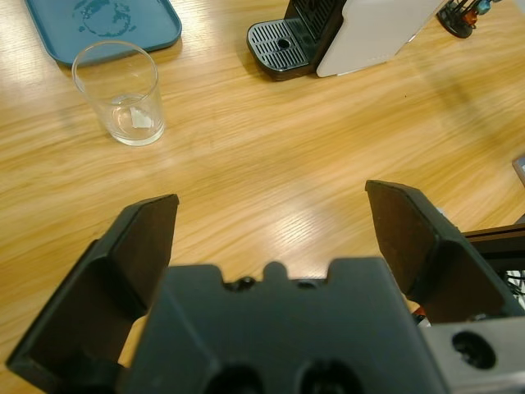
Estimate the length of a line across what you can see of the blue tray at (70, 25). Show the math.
True size ~ 17.0 cm
Edge pixels: (39, 32), (180, 32)
Size in the image = 180 - 39 = 141 px
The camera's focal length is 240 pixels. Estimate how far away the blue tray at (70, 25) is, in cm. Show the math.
Depth = focal length * true size / size in the image = 240 * 17.0 / 141 = 28.9 cm
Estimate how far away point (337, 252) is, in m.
0.338
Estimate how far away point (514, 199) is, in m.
0.464
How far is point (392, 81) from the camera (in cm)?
44.1
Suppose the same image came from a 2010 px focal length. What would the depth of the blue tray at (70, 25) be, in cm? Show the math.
Depth = focal length * true size / size in the image = 2010 * 17.0 / 141 = 242.3 cm
